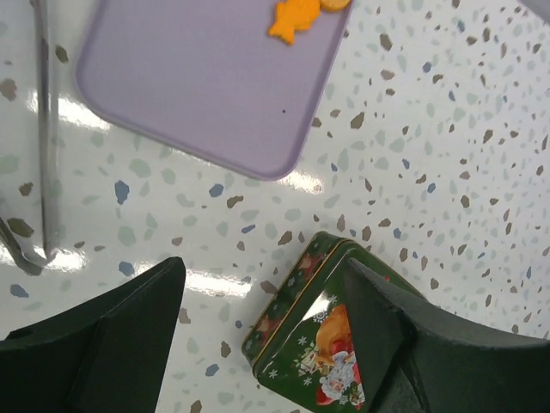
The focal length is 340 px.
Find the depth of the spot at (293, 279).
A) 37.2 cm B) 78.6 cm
A
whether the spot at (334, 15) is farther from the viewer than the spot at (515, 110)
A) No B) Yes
A
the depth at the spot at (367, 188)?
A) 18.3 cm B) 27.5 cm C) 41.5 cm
C
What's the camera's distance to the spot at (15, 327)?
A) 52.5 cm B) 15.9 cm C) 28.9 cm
C
